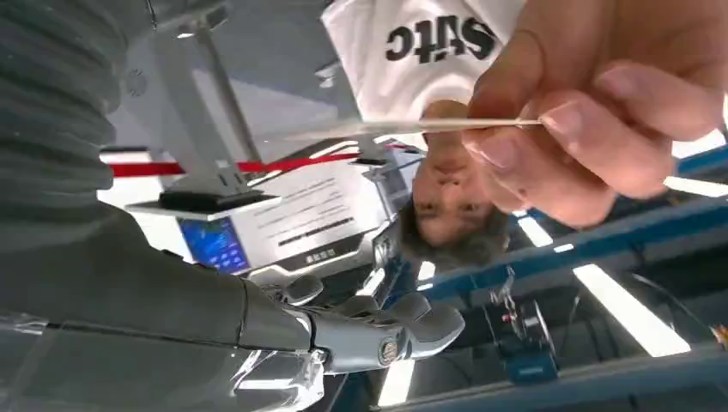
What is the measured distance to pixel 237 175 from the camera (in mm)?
1406
